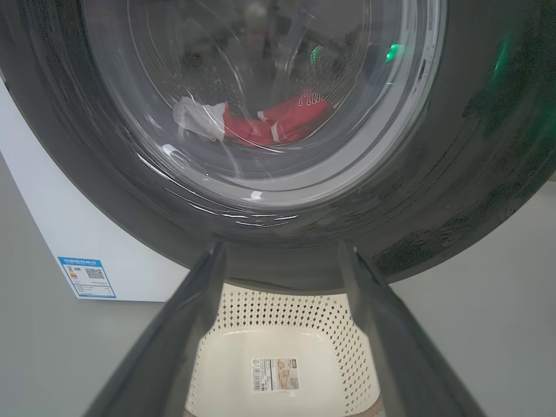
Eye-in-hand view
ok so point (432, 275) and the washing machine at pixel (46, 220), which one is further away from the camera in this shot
Point (432, 275)
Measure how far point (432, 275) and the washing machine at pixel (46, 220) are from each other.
0.752m
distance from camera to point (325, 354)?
0.485m
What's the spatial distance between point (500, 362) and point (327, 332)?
0.337m
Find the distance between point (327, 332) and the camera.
0.505m
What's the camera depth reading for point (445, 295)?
0.622m
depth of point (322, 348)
0.492m
